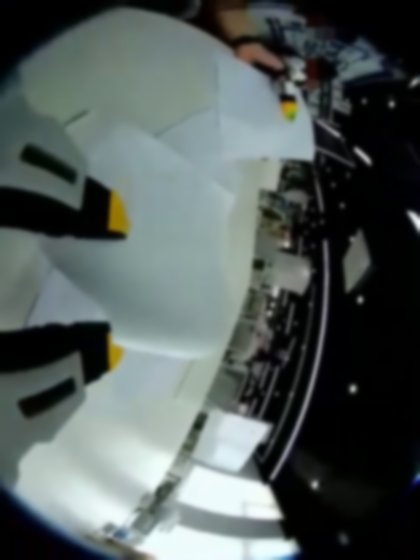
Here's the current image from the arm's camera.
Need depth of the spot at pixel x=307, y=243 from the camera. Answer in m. Roughly 4.732 m
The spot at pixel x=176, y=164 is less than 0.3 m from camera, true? Yes
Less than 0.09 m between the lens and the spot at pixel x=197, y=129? No
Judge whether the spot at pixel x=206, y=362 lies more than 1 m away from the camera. No
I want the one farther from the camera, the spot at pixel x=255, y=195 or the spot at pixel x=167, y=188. The spot at pixel x=255, y=195
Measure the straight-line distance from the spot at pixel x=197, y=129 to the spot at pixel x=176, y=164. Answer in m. Roughly 0.060 m
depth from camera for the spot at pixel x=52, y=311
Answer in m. Roughly 0.075 m
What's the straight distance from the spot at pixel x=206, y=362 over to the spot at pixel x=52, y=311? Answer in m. Roughly 0.541 m
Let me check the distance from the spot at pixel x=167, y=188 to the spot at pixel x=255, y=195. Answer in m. Roughly 0.533 m
